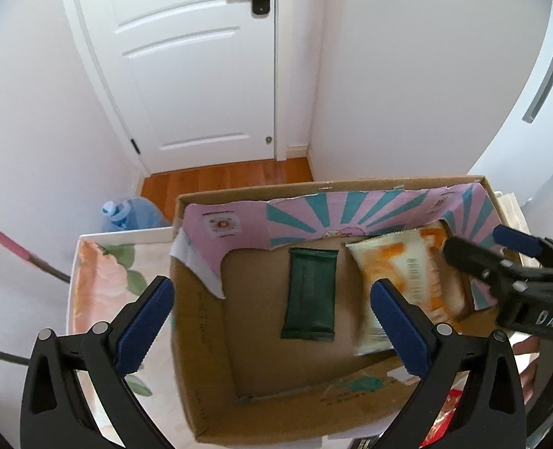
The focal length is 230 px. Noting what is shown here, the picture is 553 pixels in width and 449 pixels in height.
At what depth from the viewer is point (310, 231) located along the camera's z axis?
21.8cm

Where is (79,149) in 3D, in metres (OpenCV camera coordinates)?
(-0.776, -0.280, 0.635)

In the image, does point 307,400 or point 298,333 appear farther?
point 298,333

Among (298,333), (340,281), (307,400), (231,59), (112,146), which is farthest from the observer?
(112,146)

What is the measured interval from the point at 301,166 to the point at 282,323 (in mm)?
1164

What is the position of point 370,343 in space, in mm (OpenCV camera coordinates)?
(87, 112, 185)

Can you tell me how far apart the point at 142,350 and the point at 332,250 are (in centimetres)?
20.1

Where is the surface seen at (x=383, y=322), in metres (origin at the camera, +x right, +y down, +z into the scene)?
(0.047, 0.044, 0.089)

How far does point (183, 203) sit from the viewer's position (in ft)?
0.516

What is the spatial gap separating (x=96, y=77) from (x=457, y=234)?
1.222 meters

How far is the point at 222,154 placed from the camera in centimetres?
120.5

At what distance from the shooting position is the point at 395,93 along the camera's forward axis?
397mm

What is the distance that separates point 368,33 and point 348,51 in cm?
13.8

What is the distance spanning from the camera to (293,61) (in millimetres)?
784

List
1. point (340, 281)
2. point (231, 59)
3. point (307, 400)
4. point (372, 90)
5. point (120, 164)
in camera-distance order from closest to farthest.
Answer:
point (307, 400)
point (340, 281)
point (372, 90)
point (231, 59)
point (120, 164)

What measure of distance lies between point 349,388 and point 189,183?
1241 mm

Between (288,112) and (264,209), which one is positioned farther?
(288,112)

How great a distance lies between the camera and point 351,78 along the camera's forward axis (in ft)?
1.884

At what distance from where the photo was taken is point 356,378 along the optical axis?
159 millimetres

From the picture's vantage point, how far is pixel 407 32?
0.277 m

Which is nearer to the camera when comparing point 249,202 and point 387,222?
point 249,202

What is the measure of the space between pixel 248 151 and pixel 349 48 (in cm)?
79.4

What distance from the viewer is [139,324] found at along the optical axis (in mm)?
72
